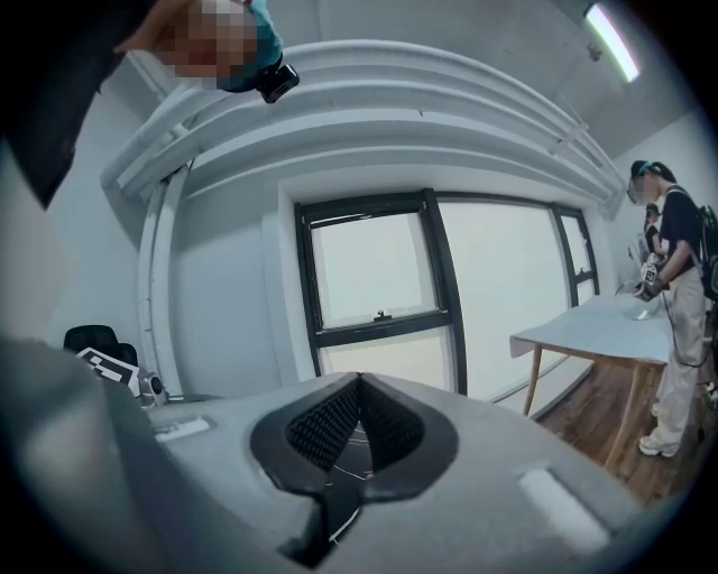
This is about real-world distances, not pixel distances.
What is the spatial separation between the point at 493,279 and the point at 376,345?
1001mm

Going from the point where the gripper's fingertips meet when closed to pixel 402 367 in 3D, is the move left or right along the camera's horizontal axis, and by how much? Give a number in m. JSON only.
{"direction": "right", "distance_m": 0.283}

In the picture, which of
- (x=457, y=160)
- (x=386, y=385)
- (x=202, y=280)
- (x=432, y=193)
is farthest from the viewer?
(x=432, y=193)

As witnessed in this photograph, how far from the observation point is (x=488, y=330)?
3.481 feet

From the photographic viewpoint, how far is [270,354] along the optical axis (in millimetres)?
694

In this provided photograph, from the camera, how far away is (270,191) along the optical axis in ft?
2.474

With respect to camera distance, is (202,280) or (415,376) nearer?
(202,280)

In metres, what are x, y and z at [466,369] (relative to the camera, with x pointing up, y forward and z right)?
(-0.532, 0.962, 0.704)

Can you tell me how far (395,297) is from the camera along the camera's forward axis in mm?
1092

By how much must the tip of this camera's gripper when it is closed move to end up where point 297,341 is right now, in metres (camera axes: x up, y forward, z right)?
(-0.197, 0.665, -0.293)

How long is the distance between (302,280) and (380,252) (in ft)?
1.741

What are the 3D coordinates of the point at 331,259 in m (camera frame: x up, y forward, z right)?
(0.197, 1.091, -0.188)

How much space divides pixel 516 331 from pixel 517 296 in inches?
11.22

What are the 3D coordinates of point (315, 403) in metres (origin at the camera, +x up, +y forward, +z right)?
(-0.053, 0.069, -0.021)

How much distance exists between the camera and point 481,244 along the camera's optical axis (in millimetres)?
1111

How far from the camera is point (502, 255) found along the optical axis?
111.3 cm

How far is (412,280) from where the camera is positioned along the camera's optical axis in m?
1.099

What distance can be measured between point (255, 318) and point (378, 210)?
949 mm

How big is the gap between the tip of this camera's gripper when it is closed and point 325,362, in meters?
1.020

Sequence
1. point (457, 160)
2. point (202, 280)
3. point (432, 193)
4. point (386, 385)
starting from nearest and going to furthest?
1. point (386, 385)
2. point (202, 280)
3. point (457, 160)
4. point (432, 193)

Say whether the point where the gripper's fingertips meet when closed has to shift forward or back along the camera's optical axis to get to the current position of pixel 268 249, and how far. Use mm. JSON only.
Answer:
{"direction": "forward", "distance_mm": 620}

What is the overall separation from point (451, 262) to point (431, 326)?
0.429 meters

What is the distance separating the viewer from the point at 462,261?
1.090 metres

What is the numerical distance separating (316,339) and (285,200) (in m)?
0.834

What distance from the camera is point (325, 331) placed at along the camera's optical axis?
1.006 m

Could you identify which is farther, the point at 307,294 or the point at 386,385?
the point at 307,294
